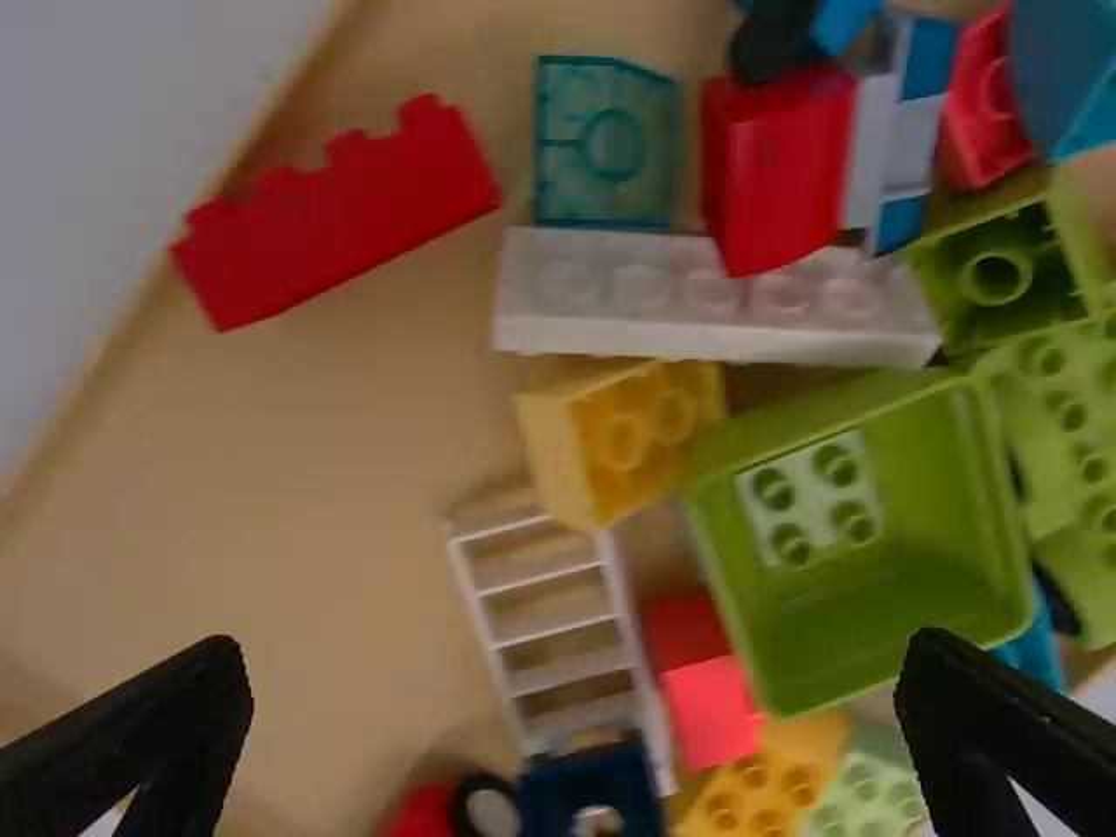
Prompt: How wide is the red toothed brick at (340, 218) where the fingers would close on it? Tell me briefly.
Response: Roughly 22 millimeters.

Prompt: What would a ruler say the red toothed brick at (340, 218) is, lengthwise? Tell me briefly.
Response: Looks like 66 millimeters.

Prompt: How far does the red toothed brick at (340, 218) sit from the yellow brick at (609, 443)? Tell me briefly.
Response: Somewhere around 72 millimeters.

